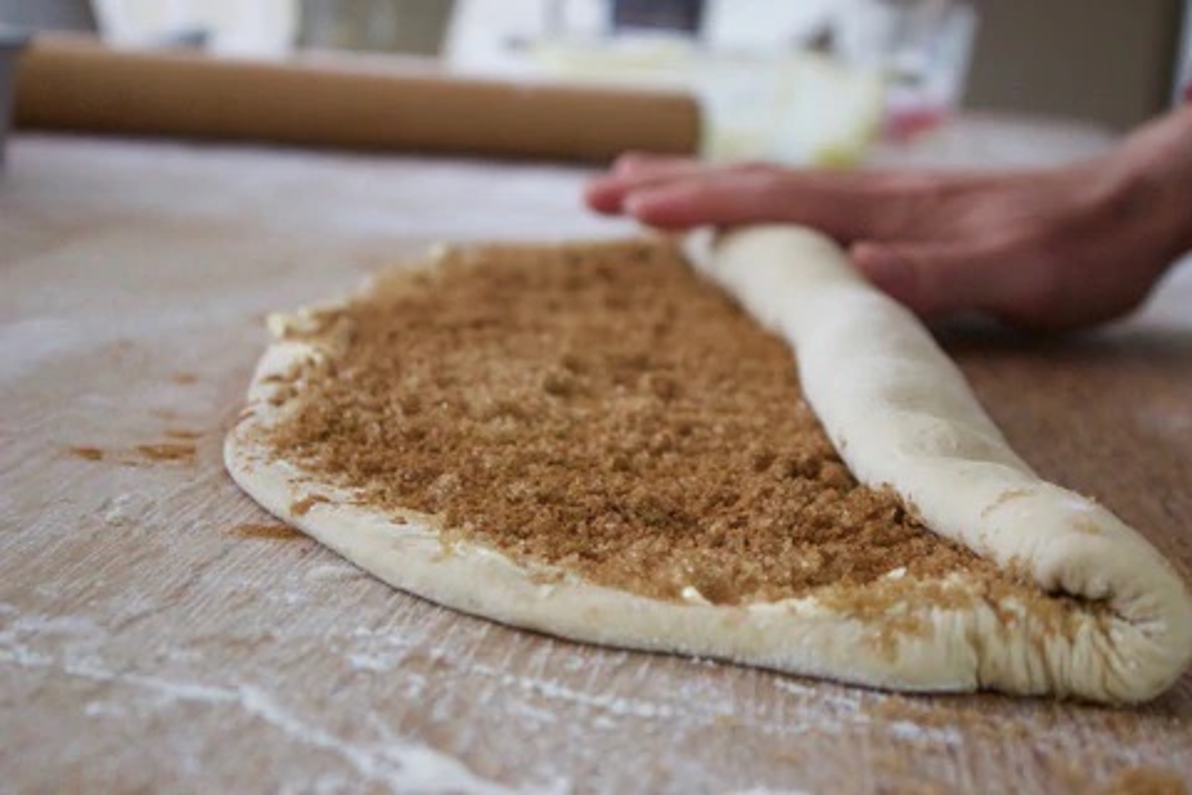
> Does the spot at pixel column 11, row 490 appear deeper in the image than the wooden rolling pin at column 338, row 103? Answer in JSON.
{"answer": false}
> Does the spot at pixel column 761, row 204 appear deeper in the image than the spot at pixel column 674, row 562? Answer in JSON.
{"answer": true}
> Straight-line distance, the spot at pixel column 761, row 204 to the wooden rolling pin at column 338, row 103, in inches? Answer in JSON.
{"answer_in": 17.6}
